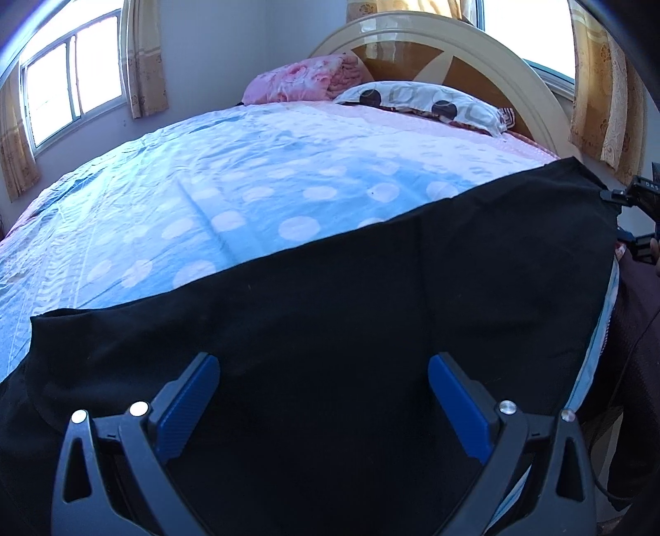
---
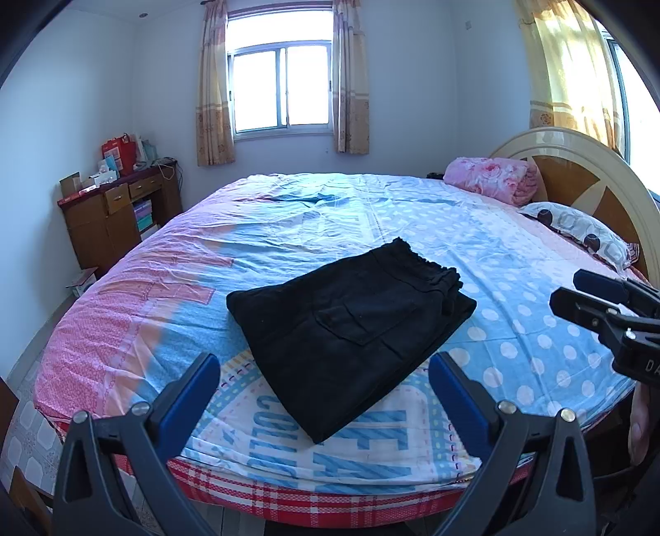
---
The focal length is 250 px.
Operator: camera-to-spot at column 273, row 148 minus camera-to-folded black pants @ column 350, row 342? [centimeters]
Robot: 181.1
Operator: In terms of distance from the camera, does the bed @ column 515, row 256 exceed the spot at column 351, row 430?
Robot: yes
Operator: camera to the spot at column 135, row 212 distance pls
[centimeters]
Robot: 152.9
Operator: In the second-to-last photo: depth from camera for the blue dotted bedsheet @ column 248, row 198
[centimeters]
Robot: 22.0
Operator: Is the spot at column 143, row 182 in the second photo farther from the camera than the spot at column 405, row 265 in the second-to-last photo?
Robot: yes
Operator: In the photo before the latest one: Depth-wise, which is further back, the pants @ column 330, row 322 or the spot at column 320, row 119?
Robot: spot at column 320, row 119
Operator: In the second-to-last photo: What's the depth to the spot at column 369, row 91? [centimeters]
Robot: 67.7
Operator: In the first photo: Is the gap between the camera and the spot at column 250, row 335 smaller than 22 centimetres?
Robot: yes
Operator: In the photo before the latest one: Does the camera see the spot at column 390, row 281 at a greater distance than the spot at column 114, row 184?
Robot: no
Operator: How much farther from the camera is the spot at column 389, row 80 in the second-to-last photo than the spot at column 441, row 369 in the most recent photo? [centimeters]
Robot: 82.5
